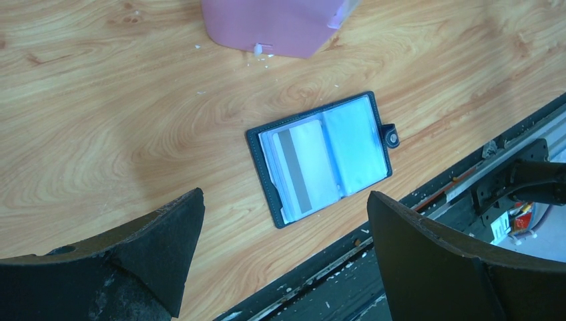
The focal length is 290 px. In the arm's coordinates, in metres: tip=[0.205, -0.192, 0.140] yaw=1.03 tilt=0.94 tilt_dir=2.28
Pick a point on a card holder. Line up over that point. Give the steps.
Card holder: pixel (319, 150)
Where the gripper would land: (229, 179)
Error right in the picture: about 0.090 m
Error up in the picture: about 0.029 m
Picture right, in the arm's axes = (cos(yaw), sin(yaw)) = (cos(1.03), sin(1.03)) = (0.515, 0.857)
Picture up, in the arm's axes = (-sin(yaw), cos(yaw)) = (-0.857, 0.515)
Move = error right * picture right + error up * picture up = 0.090 * (0.515, 0.857) + 0.029 * (-0.857, 0.515) = (0.021, 0.092) m
Target = tip + move = (0.205, -0.192) + (0.021, 0.092) = (0.226, -0.100) m
Length of the move = sqrt(0.021^2 + 0.092^2) = 0.094 m
Lined up to begin with (within 0.02 m)? 0.094 >= 0.02, so no
